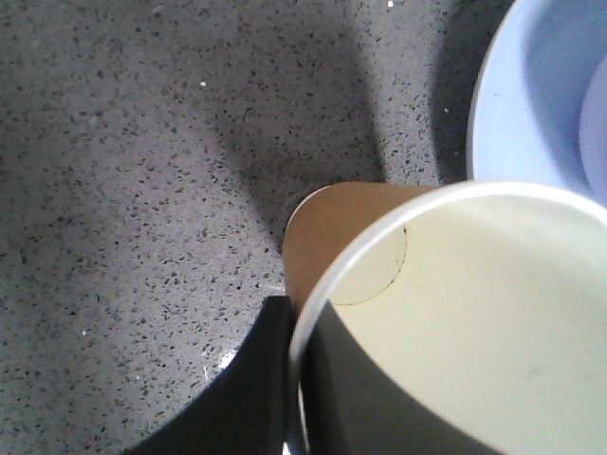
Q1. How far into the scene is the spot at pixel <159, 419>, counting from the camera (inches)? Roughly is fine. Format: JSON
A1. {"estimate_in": 9}

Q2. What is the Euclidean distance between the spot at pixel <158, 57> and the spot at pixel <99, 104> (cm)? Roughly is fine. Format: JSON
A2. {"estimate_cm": 3}

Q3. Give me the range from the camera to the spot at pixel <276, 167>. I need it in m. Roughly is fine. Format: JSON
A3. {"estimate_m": 0.23}

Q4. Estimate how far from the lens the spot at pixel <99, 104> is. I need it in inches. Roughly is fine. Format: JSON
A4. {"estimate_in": 8}

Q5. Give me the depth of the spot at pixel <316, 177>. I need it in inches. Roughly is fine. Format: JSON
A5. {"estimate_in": 9}

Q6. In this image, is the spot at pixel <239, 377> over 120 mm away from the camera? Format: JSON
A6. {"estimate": false}

